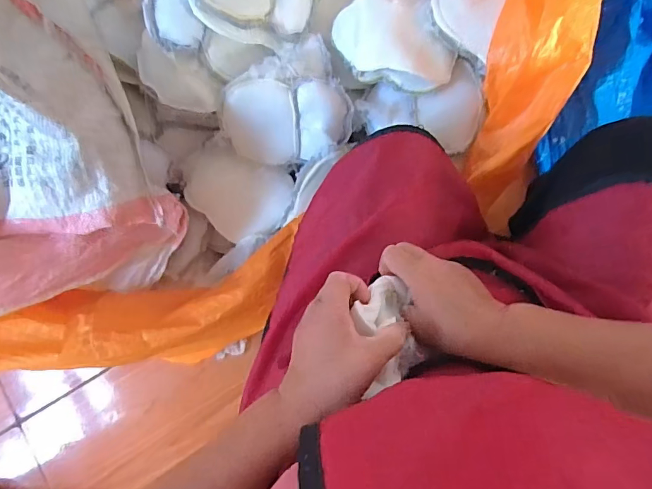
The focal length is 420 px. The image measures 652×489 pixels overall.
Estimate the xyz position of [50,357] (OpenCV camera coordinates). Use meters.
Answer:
(-0.333, 0.136, 0.503)

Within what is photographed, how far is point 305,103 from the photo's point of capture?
0.564 meters

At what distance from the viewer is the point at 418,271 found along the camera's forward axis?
368 millimetres

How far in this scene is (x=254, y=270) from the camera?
1.855 ft

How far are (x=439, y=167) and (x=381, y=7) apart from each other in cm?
24.2

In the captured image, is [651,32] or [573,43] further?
[651,32]

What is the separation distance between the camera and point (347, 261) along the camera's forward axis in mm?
451

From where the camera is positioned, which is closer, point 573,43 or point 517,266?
point 517,266

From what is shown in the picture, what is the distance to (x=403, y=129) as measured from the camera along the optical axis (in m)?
0.503

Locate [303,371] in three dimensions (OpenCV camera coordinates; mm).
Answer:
(-18, 101, 329)

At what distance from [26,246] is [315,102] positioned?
405mm

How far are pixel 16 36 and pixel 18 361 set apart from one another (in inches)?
15.13

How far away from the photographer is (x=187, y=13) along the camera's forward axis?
519mm

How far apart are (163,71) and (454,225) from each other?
43.0 centimetres

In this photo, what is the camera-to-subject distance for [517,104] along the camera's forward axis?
21.61 inches

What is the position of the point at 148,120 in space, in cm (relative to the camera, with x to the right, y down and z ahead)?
(-26.6, -18.6, 62.3)

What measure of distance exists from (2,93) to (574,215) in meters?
0.589

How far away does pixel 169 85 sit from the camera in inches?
22.14

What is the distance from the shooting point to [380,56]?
0.546 m

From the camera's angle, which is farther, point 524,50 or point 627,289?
point 524,50

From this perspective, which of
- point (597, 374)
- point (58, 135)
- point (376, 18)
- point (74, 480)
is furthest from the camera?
point (74, 480)

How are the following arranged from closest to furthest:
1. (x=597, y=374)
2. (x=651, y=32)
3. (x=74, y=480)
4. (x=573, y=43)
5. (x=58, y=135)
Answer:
(x=597, y=374)
(x=58, y=135)
(x=573, y=43)
(x=651, y=32)
(x=74, y=480)

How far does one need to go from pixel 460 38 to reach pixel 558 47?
0.123 meters
